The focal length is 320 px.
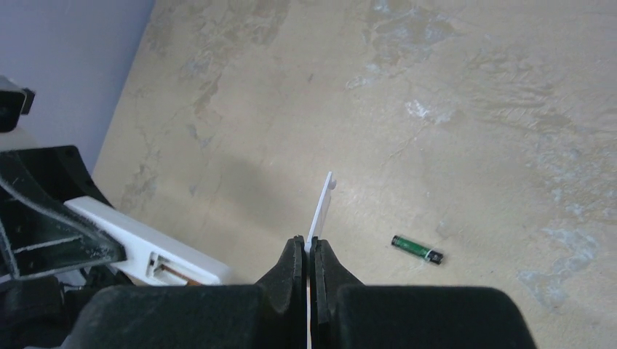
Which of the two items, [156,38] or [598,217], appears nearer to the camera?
[598,217]

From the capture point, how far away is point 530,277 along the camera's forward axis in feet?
0.747

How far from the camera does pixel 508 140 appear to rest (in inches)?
9.91

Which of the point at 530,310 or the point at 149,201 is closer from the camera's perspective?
the point at 530,310

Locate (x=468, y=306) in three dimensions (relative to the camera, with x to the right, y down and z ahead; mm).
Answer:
(16, 13, 33)

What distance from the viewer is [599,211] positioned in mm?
214

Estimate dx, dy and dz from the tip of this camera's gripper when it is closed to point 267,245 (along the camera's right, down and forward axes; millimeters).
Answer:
(-53, 51, 217)

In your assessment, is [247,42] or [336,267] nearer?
[336,267]

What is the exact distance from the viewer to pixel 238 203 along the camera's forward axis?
0.403m

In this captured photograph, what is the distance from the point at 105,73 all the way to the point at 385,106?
0.608 metres

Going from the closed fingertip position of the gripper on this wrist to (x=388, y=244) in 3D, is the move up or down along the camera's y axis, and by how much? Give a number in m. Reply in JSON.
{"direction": "down", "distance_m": 0.034}

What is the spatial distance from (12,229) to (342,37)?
13.90 inches

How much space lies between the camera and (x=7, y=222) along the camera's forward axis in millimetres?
236

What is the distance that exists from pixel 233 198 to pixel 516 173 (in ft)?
1.024

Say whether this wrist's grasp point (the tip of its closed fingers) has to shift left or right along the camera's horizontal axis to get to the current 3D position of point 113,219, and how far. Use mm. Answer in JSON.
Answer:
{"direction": "left", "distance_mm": 160}

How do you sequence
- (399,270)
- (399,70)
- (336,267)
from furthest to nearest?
(399,70) → (399,270) → (336,267)

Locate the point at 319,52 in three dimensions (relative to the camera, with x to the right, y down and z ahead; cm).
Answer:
(0.5, -15.1, 37.7)

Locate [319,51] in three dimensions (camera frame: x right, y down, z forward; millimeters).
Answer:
(5, -153, 378)

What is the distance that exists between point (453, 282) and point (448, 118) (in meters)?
0.140

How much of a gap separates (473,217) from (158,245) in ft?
0.818

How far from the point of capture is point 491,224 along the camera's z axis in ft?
0.812

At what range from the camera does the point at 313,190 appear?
0.344m

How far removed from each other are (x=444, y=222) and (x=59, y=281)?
51.7 cm

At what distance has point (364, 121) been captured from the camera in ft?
1.069

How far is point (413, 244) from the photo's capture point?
269 mm

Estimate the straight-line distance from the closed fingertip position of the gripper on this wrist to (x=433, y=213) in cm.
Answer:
16.3

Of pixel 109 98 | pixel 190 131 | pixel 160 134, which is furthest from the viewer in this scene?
pixel 109 98
